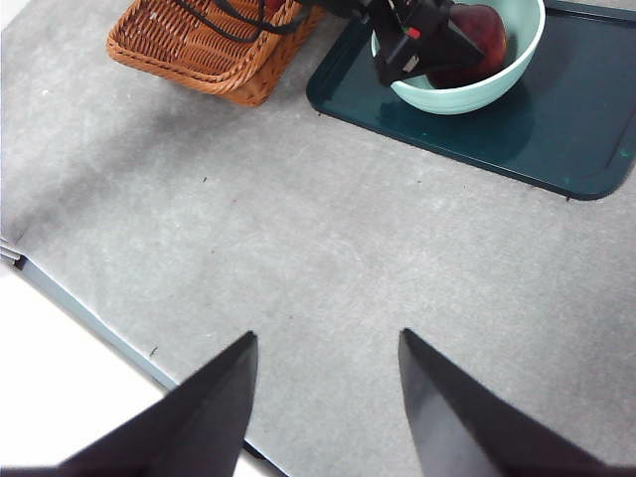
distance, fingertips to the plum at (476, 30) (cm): 27.8
